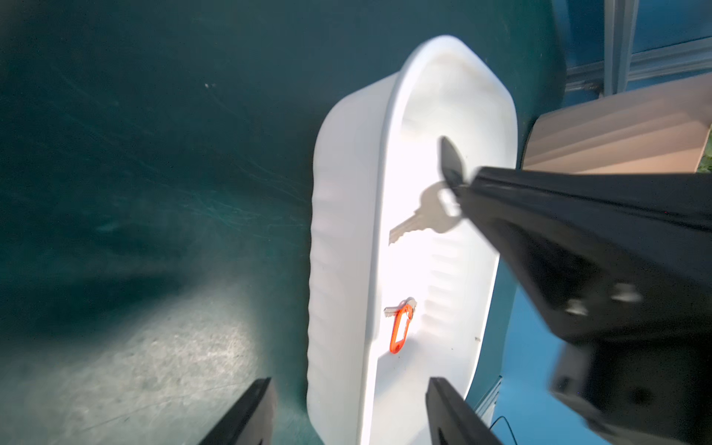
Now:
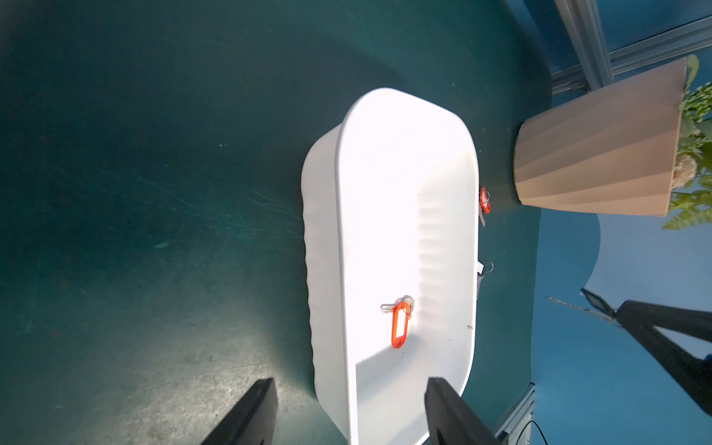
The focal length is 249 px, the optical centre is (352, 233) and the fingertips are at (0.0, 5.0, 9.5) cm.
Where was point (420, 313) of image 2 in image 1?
[423, 318]
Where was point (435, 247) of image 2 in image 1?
[451, 248]
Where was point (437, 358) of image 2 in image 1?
[437, 368]
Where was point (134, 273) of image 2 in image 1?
[61, 268]
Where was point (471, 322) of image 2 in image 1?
[480, 333]
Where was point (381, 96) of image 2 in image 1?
[447, 45]
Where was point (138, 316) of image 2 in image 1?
[65, 330]
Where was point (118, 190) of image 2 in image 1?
[26, 133]
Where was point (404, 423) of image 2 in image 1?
[399, 438]
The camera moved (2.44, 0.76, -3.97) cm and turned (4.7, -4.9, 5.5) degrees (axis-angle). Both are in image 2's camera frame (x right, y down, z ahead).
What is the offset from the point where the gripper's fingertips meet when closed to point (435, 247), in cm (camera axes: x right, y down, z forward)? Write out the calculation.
In image 1: (451, 248)
Lens distortion: small
Corrected for the turn = (451, 248) rotated by (-4.7, 4.9, -5.5) degrees = (479, 259)
Parallax in x = 479 - 435 = 44 px
Pixels from centre = 479 - 352 = 127 px
Depth = (focal length · move right - pixels from centre · move ahead) / parallax = (249 · 2.44 - 127 · (-3.97)) / 44 = (607.56 - (-504.19)) / 44 = 1111.75 / 44 = 25.3 cm
Right of the camera = (x - centre x) · depth / focal length = (435 - 352) · 25.3 / 249 = 8.4 cm
Down from the camera = (y - centre y) · depth / focal length = (247 - 233) · 25.3 / 249 = 1.4 cm
From the fingertips = (right, down, depth) - fingertips = (8.4, 1.4, 25.3) - (0.0, 5.0, 9.5) = (8.4, -3.6, 15.8) cm
Between the fingers? no
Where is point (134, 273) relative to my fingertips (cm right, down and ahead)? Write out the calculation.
In image 1: (61, 268)
Lens distortion: small
Corrected for the turn = (61, 268) rotated by (-4.7, 4.9, -5.5) degrees = (107, 310)
Parallax in y = 310 - 273 = 37 px
Pixels from centre = 310 - 233 = 77 px
Depth = (focal length · move down - pixels from centre · move ahead) / parallax = (249 · 0.76 - 77 · (-3.97)) / 37 = (189.24 - (-305.69)) / 37 = 494.93 / 37 = 13.4 cm
Right of the camera ≈ -11.7 cm
Down from the camera ≈ 2.0 cm
From the fingertips = (right, down, depth) - fingertips = (-11.7, 2.0, 13.4) - (0.0, 5.0, 9.5) = (-11.7, -3.0, 3.9) cm
Between the fingers? no
